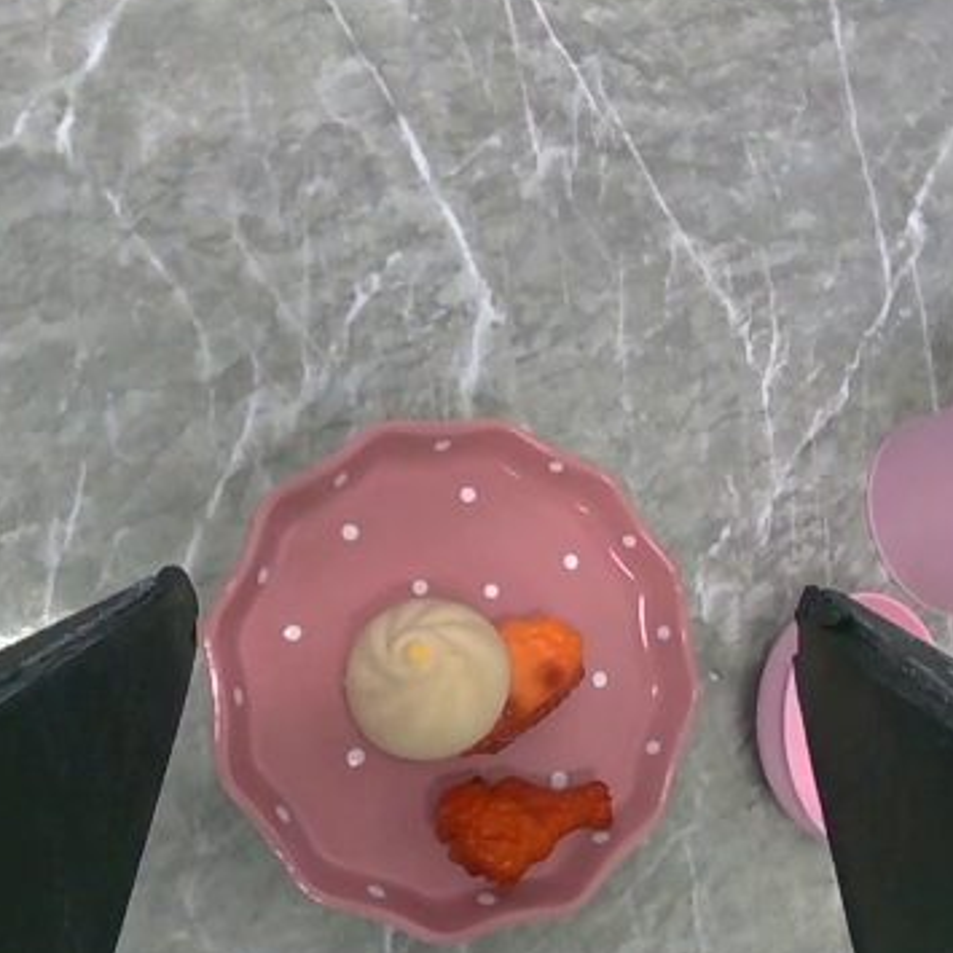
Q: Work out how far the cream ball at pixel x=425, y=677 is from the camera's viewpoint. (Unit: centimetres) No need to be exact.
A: Approximately 36 cm.
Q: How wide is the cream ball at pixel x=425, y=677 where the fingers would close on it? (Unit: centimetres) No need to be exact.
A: Approximately 6 cm.
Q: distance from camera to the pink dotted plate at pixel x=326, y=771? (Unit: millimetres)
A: Approximately 386 mm.
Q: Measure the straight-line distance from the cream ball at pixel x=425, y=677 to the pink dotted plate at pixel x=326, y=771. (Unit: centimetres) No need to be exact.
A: Approximately 6 cm.
